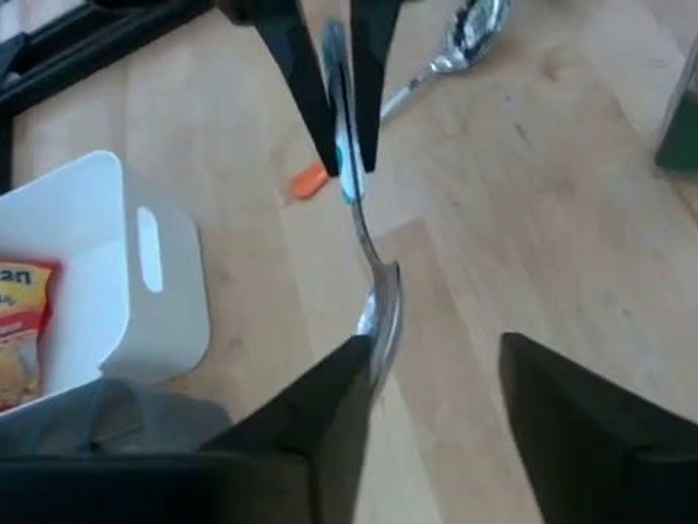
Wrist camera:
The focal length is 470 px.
Q: Suppose a hand presses on the camera-view left side of the spoon located at (474, 29) and shoves it sideways; will the spoon located at (474, 29) go away from the gripper or toward the gripper?
A: Away from the gripper.
Q: Is the spoon located at (474, 29) in the direction the gripper goes when it moves left in the camera image?
A: No.
